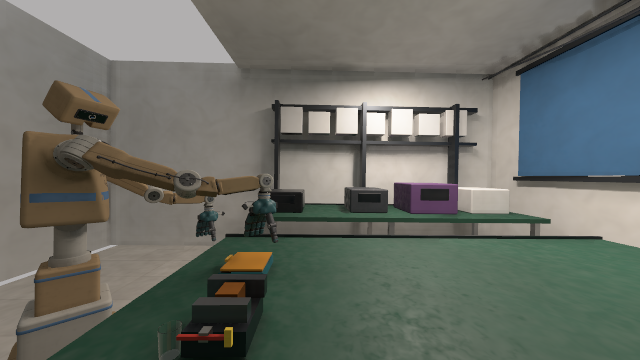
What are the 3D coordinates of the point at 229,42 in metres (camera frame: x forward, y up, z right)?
(3.095, 1.881, -1.238)

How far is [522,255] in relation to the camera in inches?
50.15

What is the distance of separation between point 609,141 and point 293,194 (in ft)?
11.09

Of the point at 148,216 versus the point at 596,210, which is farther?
the point at 148,216

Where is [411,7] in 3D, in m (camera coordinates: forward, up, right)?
(2.417, 1.843, 0.978)

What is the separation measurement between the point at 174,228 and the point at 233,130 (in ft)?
6.38

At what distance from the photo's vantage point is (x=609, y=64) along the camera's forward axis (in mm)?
2336

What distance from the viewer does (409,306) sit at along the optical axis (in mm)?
754

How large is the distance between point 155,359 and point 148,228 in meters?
4.18

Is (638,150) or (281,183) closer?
(638,150)

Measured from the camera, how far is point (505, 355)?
0.55m

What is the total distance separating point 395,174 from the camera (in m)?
3.92

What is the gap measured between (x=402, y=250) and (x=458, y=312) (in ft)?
2.01

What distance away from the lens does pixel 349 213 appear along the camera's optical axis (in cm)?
279.7

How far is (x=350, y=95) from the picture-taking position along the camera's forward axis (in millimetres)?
3883

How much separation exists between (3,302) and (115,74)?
3393 mm

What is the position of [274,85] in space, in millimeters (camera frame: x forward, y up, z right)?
(3850, 1608, -774)

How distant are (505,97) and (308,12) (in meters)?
3.40

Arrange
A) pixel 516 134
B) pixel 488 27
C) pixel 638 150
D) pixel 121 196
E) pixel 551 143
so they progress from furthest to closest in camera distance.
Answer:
pixel 121 196
pixel 516 134
pixel 551 143
pixel 488 27
pixel 638 150

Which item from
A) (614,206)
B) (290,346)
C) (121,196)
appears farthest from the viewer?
(121,196)

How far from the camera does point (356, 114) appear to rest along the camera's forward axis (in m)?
3.66

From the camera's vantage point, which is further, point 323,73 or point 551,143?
point 323,73

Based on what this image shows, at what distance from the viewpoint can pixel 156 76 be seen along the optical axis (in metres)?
3.80
